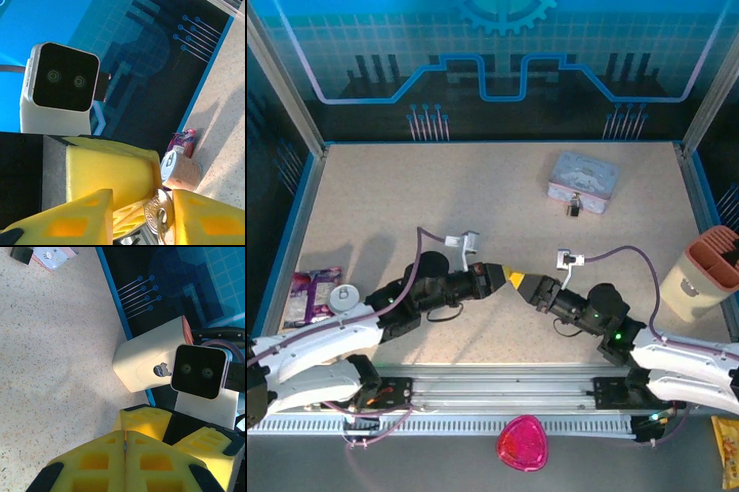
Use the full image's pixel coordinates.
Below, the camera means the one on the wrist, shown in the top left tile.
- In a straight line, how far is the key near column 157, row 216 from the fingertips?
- About 0.7 centimeters straight-line.
